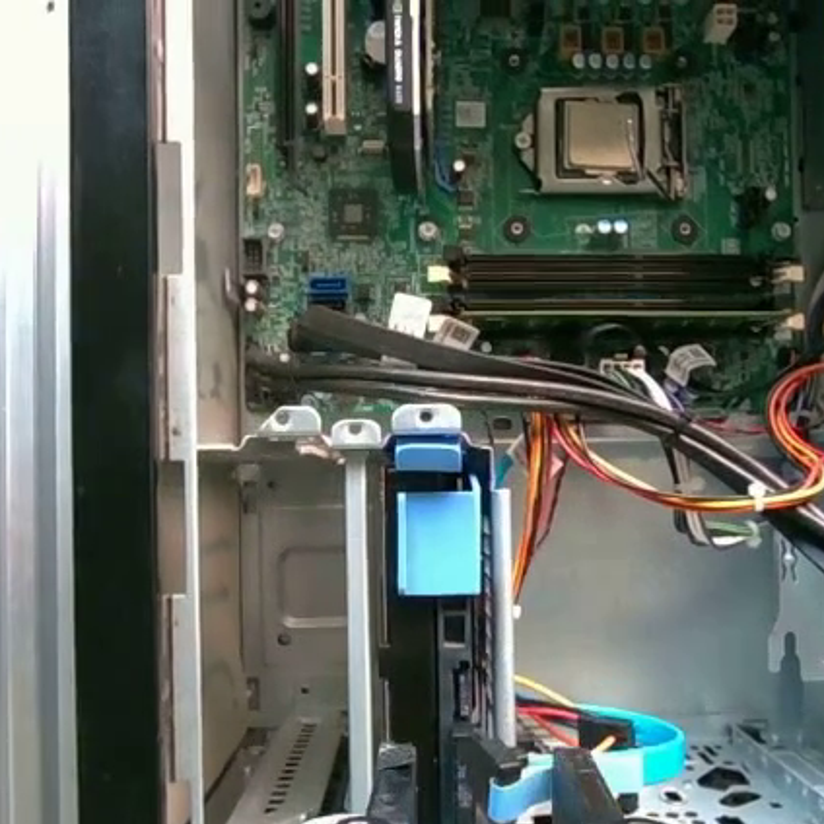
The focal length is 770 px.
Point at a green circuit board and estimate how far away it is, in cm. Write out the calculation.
Position in the image: (494, 63)
Edge pixels: (245, 177), (791, 150)
Size in pixels = √((791 - 245)² + (177 - 150)²) = 547 px
Physical size ≈ 24.2 cm
Distance = focal length · physical size / size in pixels = 770 · 24.2 / 547 = 34.1 cm
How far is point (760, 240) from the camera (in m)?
0.340
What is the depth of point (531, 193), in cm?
33.5
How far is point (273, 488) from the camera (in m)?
0.346
